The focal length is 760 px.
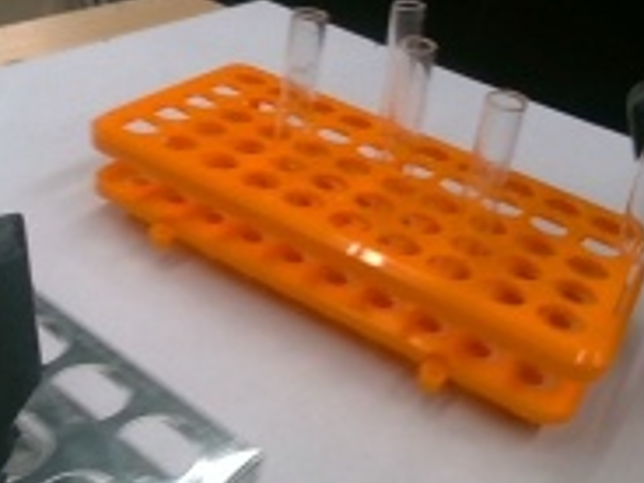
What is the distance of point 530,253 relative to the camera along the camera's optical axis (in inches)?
12.54

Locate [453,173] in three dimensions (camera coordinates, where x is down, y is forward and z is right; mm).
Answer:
(-33, 368, 63)

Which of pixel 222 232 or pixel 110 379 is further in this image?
pixel 222 232

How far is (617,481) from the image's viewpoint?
0.287 metres

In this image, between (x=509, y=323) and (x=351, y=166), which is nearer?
(x=509, y=323)

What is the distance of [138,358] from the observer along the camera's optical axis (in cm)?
29.5

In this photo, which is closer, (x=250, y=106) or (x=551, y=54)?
(x=250, y=106)

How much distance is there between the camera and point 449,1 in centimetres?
124.4

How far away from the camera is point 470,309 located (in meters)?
0.282

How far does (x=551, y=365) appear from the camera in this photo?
27.3 cm

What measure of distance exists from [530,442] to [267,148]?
172 mm

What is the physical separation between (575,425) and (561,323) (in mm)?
48

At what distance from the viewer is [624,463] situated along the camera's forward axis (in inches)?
11.65

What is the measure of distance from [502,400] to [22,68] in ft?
1.233

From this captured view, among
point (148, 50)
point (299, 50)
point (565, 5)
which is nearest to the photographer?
point (299, 50)

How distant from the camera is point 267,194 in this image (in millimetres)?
320

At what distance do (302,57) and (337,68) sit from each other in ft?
0.896

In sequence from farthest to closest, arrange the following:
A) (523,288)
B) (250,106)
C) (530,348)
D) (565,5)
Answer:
(565,5) → (250,106) → (523,288) → (530,348)

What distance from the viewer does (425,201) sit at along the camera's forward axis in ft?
1.125

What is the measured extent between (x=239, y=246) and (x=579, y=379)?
150 millimetres

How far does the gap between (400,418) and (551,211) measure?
126 mm

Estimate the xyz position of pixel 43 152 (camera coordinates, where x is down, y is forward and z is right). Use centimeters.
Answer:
(-4.9, 40.9, -15.1)

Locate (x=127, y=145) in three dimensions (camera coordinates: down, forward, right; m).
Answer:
(-0.043, 0.338, -0.087)
